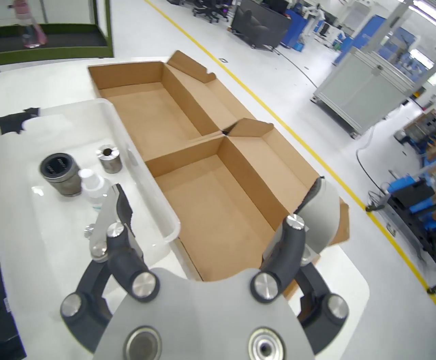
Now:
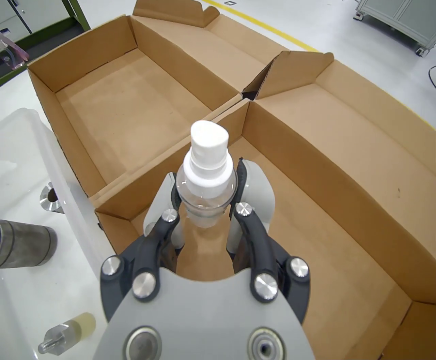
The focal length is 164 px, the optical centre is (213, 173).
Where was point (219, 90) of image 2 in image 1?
[209, 125]
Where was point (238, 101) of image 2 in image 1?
[218, 134]
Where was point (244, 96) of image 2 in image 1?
[222, 132]
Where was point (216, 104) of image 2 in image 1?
[205, 132]
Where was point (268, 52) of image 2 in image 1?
[241, 112]
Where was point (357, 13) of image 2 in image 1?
[314, 97]
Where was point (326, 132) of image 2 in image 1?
[258, 160]
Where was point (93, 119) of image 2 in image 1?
[125, 117]
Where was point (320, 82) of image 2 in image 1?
[264, 138]
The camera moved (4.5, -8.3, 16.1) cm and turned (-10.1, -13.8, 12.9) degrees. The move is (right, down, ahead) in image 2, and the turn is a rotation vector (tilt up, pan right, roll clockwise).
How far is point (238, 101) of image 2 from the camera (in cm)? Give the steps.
In image 1: (218, 134)
Lens distortion: small
With the camera's turn undone = (218, 134) rotated by (10.1, 13.8, -12.9) degrees = (247, 95)
Parallax in x = 247 - 238 = 9 px, too small to triangulate
Depth by eye ≈ 19.9 cm
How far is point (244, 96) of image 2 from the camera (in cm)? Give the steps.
In image 1: (222, 132)
Lens distortion: small
With the camera's turn undone = (222, 132) rotated by (10.1, 13.8, -12.9) degrees = (251, 92)
Parallax in x = 251 - 244 = 7 px, too small to triangulate
Depth by eye ≈ 20.1 cm
